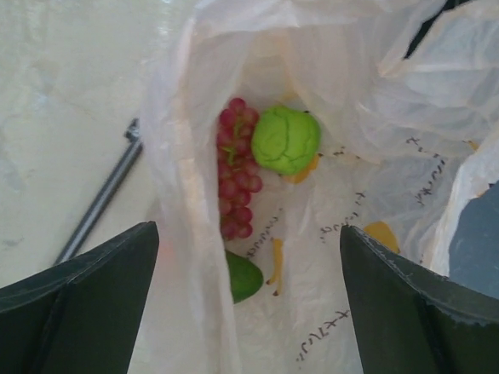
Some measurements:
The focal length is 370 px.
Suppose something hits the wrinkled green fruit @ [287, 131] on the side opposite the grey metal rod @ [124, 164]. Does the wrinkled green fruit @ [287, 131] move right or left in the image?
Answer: left
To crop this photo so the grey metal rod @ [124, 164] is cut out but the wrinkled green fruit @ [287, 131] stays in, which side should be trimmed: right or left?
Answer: left
